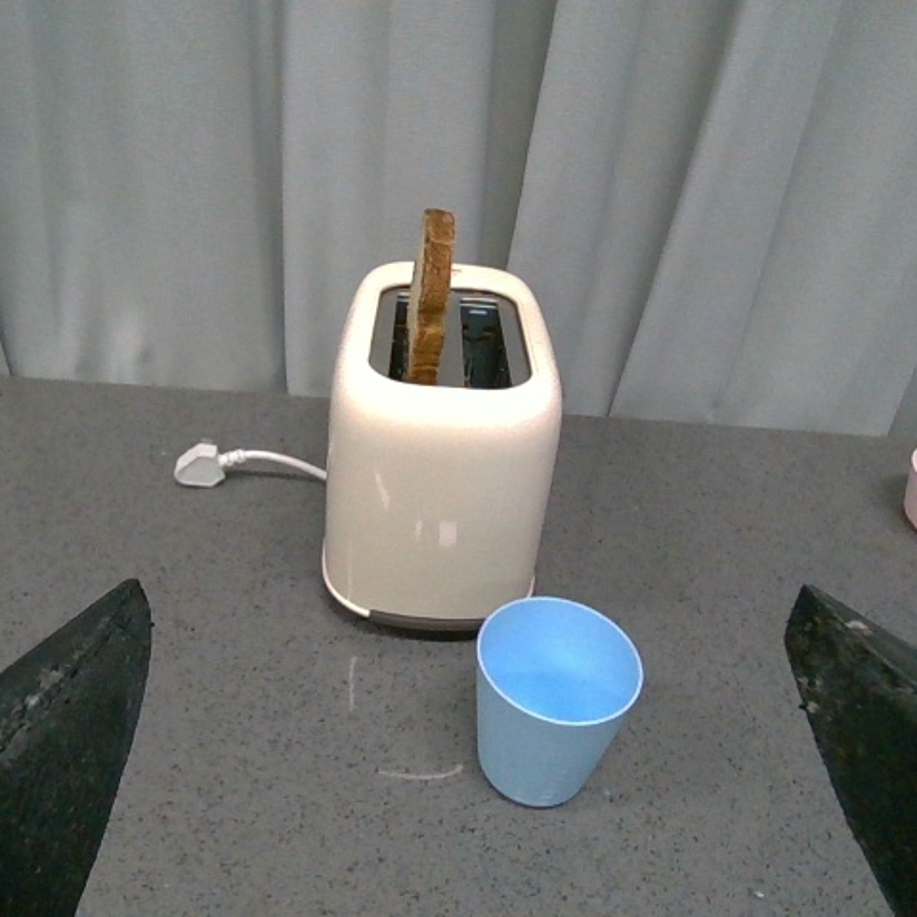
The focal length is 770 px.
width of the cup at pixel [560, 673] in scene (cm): 7
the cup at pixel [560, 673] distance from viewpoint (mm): 411
